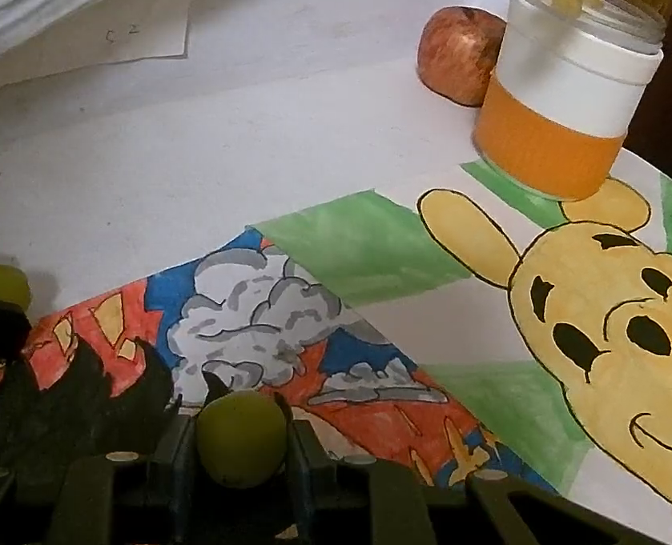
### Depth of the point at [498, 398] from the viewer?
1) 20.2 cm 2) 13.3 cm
1)

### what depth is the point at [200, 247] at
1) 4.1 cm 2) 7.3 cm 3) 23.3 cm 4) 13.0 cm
3)

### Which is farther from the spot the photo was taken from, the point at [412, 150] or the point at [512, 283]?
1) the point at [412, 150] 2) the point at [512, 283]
1)

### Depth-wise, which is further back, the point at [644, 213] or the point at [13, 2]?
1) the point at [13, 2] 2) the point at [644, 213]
2)

